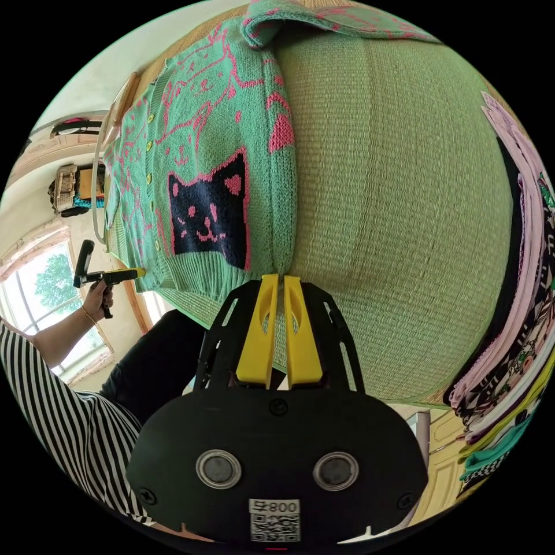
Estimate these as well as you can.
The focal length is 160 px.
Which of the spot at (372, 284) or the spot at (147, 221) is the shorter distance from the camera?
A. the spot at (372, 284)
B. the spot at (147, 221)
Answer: A
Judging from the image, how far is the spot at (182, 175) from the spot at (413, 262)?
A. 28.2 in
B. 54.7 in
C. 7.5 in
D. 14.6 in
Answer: D
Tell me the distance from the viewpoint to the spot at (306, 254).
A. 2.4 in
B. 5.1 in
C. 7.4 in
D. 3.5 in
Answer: C
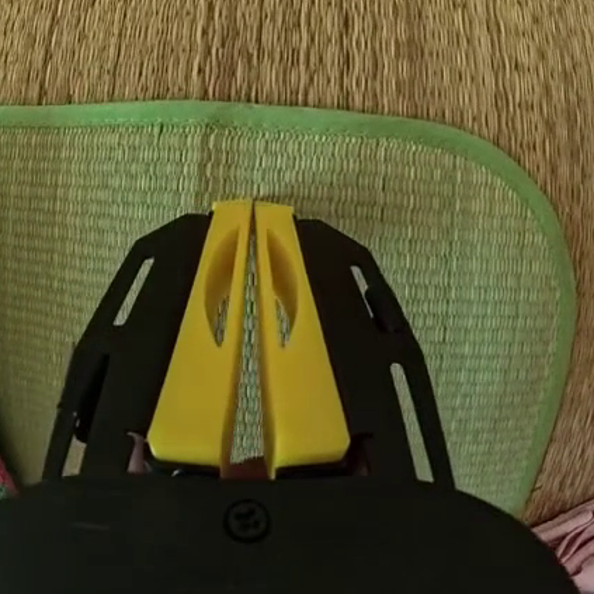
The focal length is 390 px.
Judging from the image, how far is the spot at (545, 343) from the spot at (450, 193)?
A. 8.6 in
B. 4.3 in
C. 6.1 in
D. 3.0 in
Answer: B
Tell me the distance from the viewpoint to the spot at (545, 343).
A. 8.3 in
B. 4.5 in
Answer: A
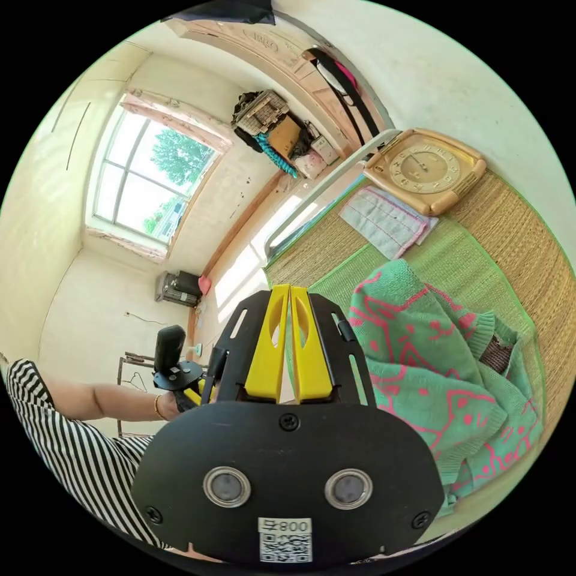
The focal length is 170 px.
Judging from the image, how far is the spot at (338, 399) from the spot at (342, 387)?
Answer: 0.2 in
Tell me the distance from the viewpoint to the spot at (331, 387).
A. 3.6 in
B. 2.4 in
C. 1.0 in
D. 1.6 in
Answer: B
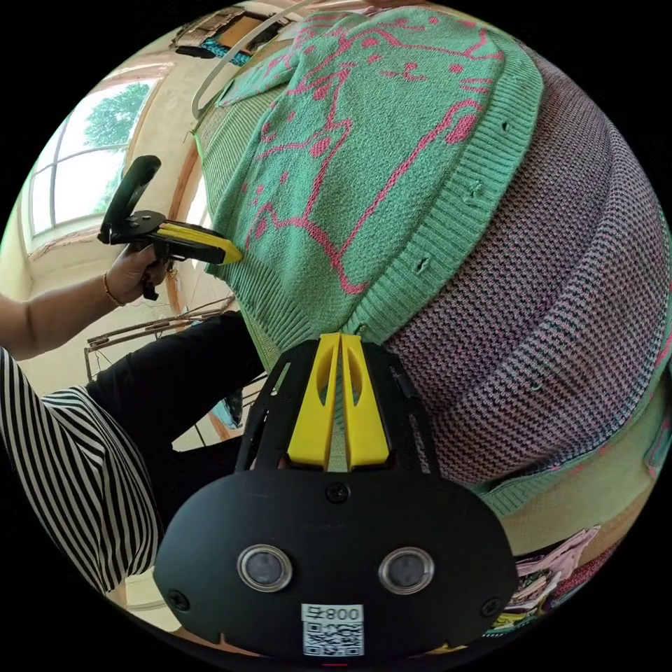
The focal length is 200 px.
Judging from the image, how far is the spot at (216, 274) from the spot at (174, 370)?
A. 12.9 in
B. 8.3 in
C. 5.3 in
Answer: B
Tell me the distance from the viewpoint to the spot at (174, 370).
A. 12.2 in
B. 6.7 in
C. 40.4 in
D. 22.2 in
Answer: A
